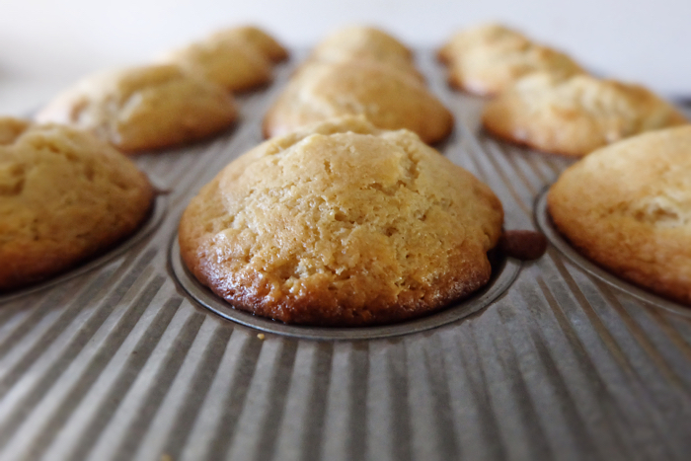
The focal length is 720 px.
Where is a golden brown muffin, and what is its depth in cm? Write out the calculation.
Pixel: (343, 227)
Endpoints: (180, 233), (499, 224)
Apparent span = √((499 - 180)² + (233 - 224)²) = 319 px
True span ≈ 6.9 cm
Depth = focal length × true span / apparent span = 720 × 6.9 / 319 = 15.6 cm
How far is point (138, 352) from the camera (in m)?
0.140
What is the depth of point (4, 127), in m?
0.175
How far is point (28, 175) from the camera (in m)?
0.168
